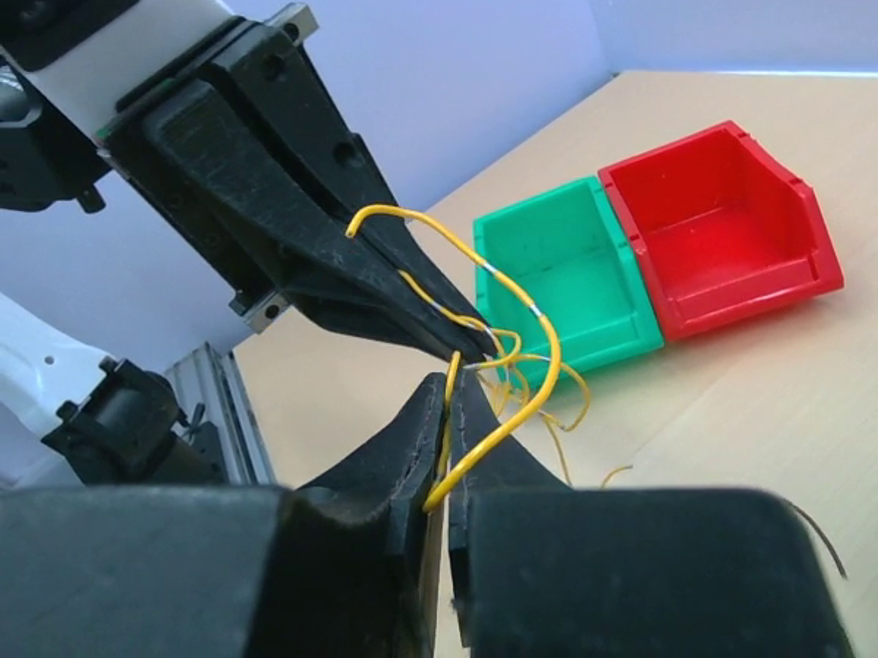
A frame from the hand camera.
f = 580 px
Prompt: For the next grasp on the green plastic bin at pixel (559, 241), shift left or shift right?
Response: right

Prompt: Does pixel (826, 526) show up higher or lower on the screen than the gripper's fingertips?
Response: lower

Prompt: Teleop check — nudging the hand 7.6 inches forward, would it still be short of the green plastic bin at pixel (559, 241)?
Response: yes

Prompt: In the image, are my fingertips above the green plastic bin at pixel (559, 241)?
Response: no

